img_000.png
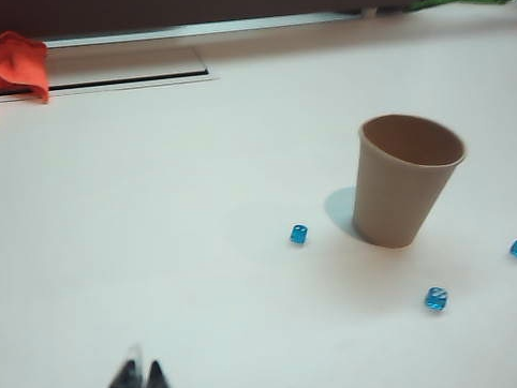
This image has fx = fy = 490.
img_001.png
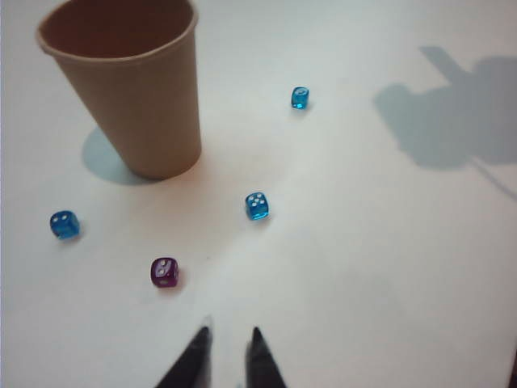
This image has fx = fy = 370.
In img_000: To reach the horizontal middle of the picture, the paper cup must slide left.
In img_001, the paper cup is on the left.
